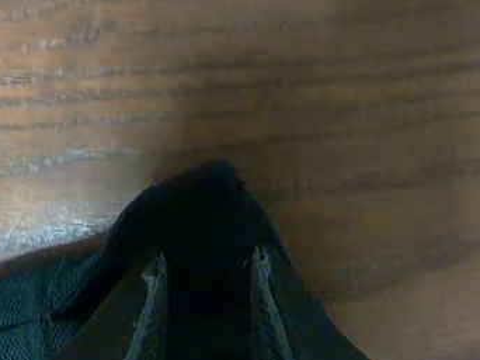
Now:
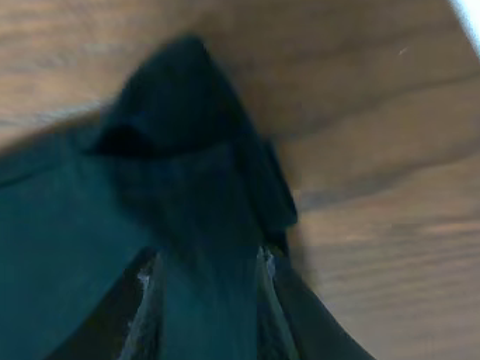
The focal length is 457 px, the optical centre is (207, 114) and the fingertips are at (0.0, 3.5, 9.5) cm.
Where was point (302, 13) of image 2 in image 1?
[369, 125]
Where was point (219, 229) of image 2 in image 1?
out of view
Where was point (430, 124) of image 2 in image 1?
out of view
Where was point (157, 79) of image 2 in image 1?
[165, 216]
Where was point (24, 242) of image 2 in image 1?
out of view
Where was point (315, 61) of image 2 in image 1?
[385, 190]
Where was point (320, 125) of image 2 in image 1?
[389, 281]
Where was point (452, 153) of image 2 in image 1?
out of view
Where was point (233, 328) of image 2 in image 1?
out of view
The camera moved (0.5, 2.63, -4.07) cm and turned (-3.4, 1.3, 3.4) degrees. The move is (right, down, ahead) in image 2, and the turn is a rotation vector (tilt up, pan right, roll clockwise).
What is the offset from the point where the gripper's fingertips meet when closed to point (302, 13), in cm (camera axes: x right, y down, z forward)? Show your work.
In image 1: (369, 125)
Lens distortion: small
Corrected for the turn = (369, 125) rotated by (3.4, -1.3, -3.4) degrees = (357, 89)
Parallax in y = 89 − 13 = 76 px
Pixels from centre = 89 − 114 = -25 px
Depth = (focal length × move down − pixels from centre × move ahead) / parallax = (457 × 2.63 − (-25) × (-4.07)) / 76 = (1201.91 − 101.75) / 76 = 1100.16 / 76 = 14.5 cm
Right of the camera = (x − centre x) × depth / focal length = (302 − 207) × 14.5 / 457 = 3.0 cm
Down from the camera = (y − centre y) × depth / focal length = (13 − 114) × 14.5 / 457 = -3.2 cm
From the fingertips = (right, down, depth) − fingertips = (3.0, -3.2, 14.5) − (0.0, 3.5, 9.5) = (3.0, -6.7, 5.0) cm
Between the fingers? no
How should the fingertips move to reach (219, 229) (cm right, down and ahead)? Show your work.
In image 1: out of view, so can't triangulate
Estimated depth ≈ 15.0 cm
Right of the camera = (x − centre x) × depth / focal length = (219 − 207) × 15.0 / 457 = 0.4 cm
Down from the camera = (y − centre y) × depth / focal length = (229 − 114) × 15.0 / 457 = 3.8 cm
From the fingertips = (right, down, depth) − fingertips = (0.4, 3.8, 15.0) − (0.0, 3.5, 9.5) = (0.4, 0.3, 5.5) cm
Between the fingers? no
